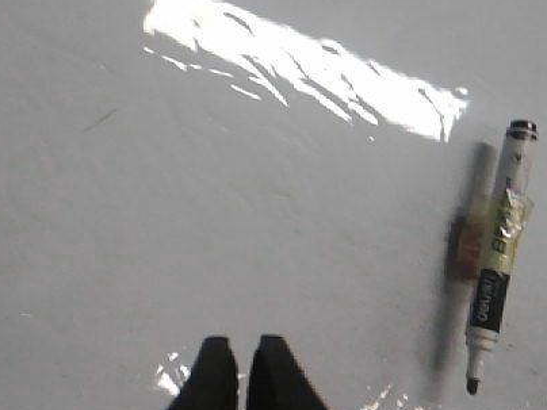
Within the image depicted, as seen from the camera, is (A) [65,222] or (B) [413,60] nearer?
(A) [65,222]

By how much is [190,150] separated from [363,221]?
0.088 metres

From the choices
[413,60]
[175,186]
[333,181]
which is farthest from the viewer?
[413,60]

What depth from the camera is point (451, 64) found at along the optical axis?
34.6cm

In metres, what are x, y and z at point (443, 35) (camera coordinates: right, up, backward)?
(0.087, 0.087, -0.346)

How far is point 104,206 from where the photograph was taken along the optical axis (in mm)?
270

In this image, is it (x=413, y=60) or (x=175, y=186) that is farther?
(x=413, y=60)

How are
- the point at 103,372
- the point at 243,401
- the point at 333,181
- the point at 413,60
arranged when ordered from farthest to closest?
the point at 413,60
the point at 333,181
the point at 103,372
the point at 243,401

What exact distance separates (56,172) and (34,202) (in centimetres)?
1.5

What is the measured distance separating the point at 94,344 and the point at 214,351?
0.544 ft

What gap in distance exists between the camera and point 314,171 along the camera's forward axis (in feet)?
1.014

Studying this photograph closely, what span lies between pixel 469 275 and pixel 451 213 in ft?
0.103

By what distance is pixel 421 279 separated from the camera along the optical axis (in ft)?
1.056

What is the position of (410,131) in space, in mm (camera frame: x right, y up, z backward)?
(68, 36, -332)

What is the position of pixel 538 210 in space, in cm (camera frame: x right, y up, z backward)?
(13.6, -0.3, -35.1)

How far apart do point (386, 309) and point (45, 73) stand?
0.597ft

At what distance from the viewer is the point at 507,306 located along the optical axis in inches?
13.20

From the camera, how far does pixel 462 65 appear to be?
348mm

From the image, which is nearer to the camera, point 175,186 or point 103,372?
point 103,372

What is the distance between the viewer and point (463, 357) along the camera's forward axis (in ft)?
1.062

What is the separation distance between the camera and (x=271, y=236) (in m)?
0.295

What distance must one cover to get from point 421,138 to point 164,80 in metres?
0.131

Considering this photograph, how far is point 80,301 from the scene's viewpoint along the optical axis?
259 mm
